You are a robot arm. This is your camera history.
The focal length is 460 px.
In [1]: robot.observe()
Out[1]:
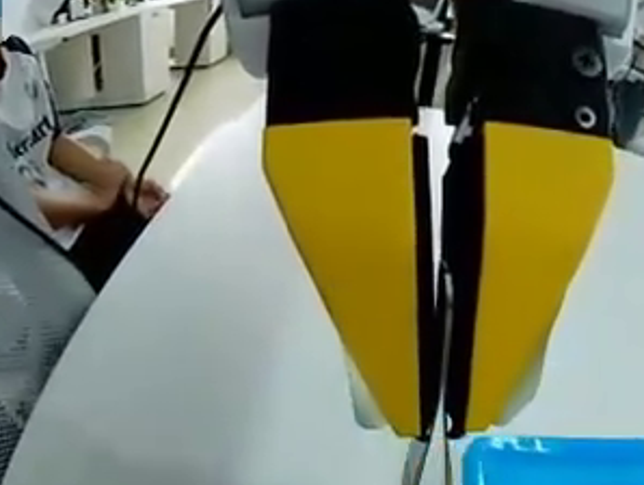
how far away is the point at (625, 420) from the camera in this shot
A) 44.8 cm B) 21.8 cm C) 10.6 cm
B
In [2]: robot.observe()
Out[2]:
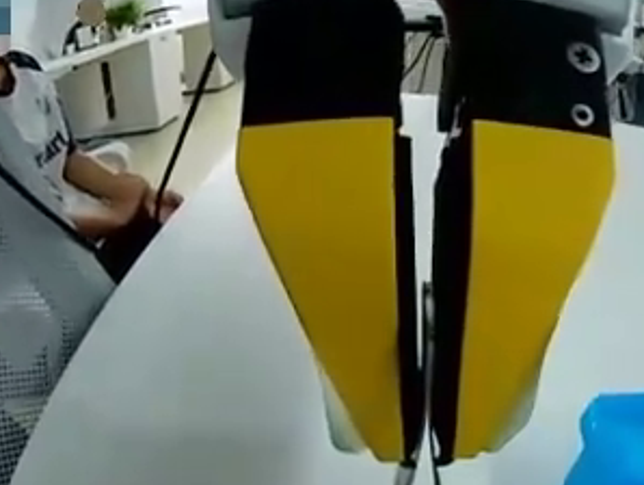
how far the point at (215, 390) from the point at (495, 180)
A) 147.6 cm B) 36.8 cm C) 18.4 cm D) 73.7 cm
C
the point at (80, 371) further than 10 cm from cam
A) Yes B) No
A
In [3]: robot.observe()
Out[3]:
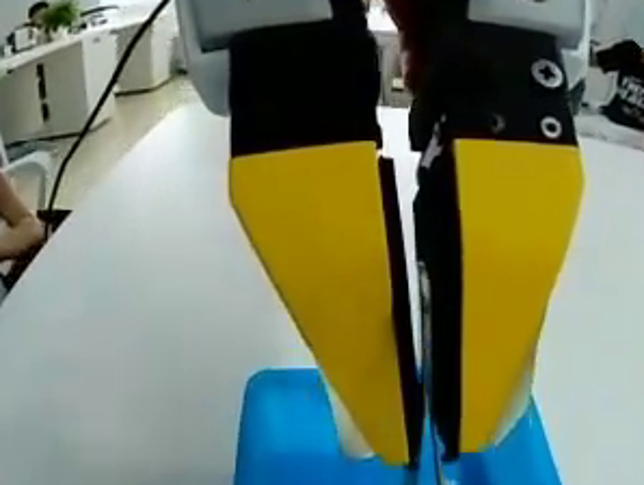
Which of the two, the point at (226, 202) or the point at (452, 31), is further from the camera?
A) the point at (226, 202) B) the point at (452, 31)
A
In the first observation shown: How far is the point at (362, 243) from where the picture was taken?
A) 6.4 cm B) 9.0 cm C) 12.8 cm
A
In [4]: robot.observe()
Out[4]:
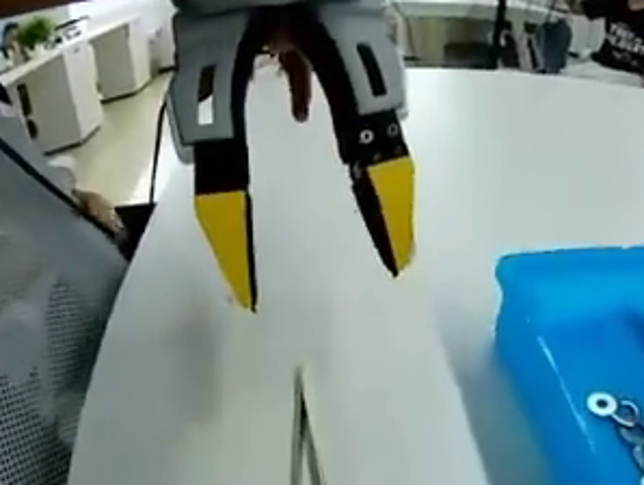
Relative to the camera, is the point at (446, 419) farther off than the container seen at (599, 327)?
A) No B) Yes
A
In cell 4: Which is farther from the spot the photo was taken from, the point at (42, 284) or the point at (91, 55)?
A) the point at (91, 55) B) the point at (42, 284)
A
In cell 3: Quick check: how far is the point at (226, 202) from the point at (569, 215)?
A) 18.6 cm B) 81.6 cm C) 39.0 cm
C
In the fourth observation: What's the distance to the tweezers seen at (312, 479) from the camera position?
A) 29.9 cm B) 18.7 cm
B
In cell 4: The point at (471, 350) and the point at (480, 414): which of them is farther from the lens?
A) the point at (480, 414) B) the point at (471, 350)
B
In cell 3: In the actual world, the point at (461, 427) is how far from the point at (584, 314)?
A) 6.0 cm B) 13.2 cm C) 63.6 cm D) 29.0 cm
D
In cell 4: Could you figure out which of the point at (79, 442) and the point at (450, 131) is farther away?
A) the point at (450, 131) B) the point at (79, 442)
A
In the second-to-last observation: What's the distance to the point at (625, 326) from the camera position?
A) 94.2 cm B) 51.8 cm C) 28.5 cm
C
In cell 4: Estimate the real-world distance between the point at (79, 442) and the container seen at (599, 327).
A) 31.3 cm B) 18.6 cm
A
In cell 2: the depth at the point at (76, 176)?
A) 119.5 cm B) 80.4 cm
B
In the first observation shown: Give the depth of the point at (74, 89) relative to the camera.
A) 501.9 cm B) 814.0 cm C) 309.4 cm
C
